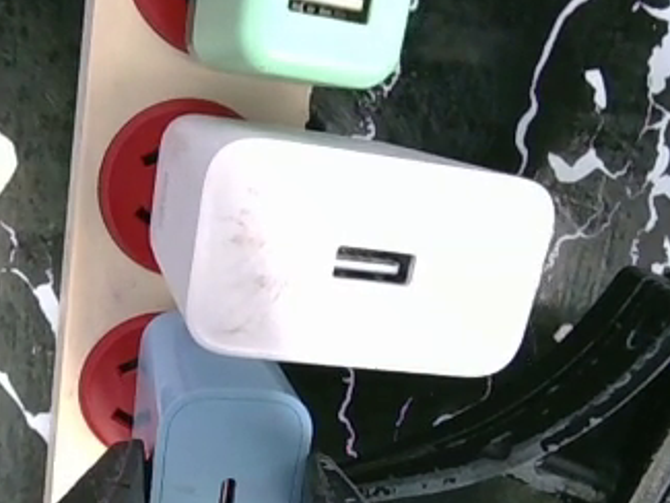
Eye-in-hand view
(1) Quick check: is the white plug at [310, 248] left or right of the hand in the frame?
Solution: Right
(2) How far should the white plug at [310, 248] move left/right, up/down and forward/back, in the camera's frame, to reach where the blue plug at [223, 425] is? [centimetres] Roughly is fine.
Solution: 1 centimetre to the left, then 3 centimetres down, then 2 centimetres forward
